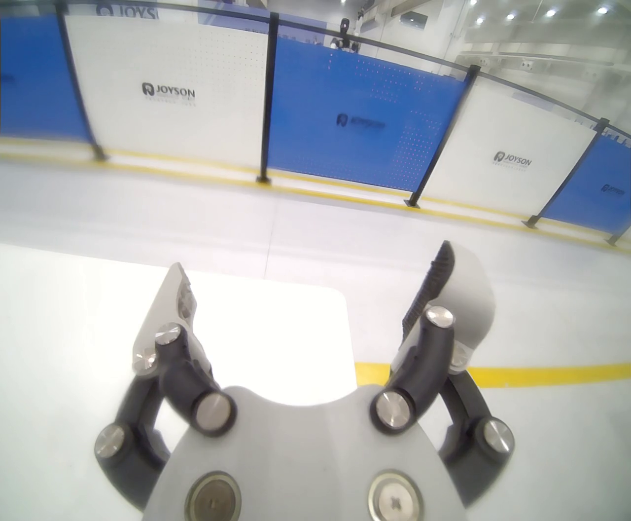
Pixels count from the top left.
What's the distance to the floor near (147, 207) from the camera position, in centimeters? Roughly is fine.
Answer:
158 cm
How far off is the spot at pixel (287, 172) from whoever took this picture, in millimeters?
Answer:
2131 mm
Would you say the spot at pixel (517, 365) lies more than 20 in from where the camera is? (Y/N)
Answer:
Y
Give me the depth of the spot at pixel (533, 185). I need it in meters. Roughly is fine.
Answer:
2.25 m
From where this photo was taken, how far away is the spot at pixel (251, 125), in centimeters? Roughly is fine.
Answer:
187 cm
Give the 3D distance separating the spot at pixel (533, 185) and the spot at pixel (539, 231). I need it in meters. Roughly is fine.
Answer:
0.47 m
